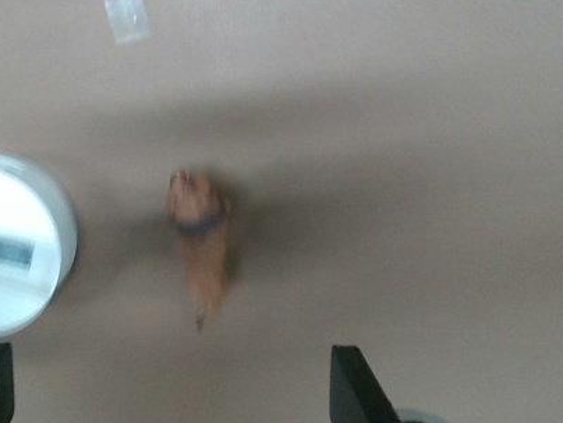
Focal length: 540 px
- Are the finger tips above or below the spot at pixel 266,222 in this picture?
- In the picture, the finger tips are below the spot at pixel 266,222.
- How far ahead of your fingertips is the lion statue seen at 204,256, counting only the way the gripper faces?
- Estimated 0.153 m.
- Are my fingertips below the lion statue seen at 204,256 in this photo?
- Yes.
